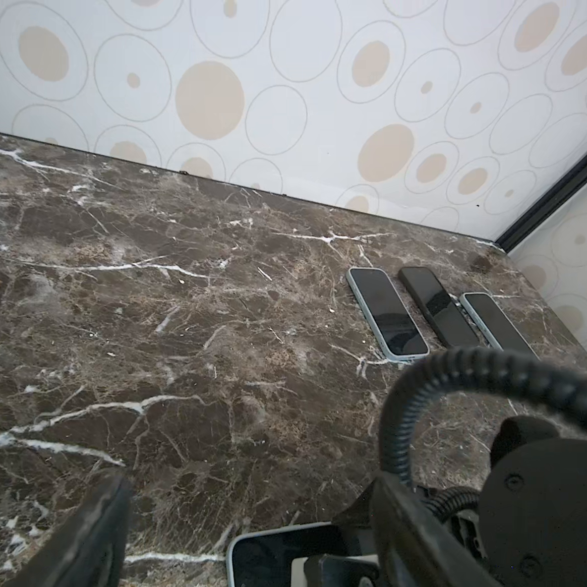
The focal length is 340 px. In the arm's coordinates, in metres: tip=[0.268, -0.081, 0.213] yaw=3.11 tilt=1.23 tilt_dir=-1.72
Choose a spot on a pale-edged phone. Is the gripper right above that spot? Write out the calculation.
Pale-edged phone: pixel (400, 339)
Spot straight below the gripper: (156, 583)
Error right in the image ≈ 0.282 m
Error up in the image ≈ 0.251 m
Image right, in the arm's axes = (cos(yaw), sin(yaw)) = (cos(3.11), sin(3.11)) = (-1.000, 0.032)
Image up, in the arm's axes = (-sin(yaw), cos(yaw)) = (-0.032, -1.000)
Move = error right × image right + error up × image up = 0.282 × (-1.000, 0.032) + 0.251 × (-0.032, -1.000) = (-0.290, -0.242) m
New position = tip + move = (0.268, -0.081) + (-0.290, -0.242) = (-0.022, -0.323) m
Length of the move = √((-0.290)² + (-0.242)²) = 0.378 m
Lined up (within 0.02 m)? 0.378 ≥ 0.02, so no
